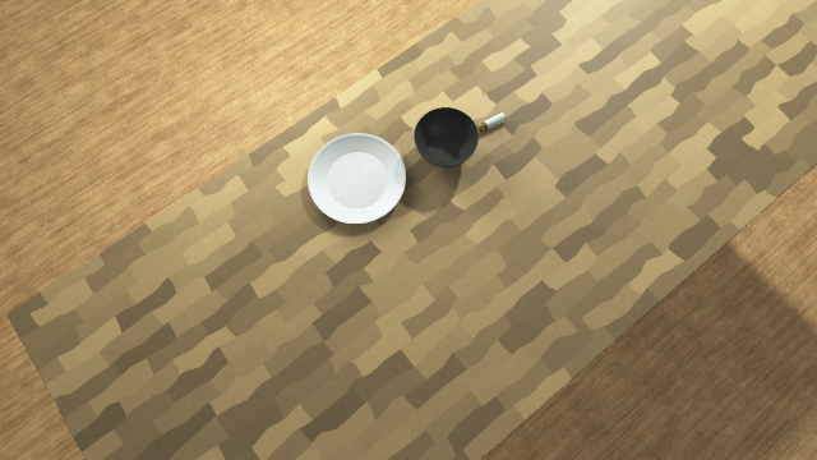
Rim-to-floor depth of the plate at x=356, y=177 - 0.5 inches
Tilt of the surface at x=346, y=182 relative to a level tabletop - 0°
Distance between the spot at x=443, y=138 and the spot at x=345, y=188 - 9.1 inches
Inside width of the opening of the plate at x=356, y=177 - 7.6 inches
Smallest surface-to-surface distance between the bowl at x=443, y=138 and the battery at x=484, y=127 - 1.1 inches
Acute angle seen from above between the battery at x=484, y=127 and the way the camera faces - 61°
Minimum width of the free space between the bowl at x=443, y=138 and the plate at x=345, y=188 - 1.6 inches
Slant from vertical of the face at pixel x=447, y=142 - 90°
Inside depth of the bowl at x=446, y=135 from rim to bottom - 2.0 inches
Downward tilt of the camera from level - 73°
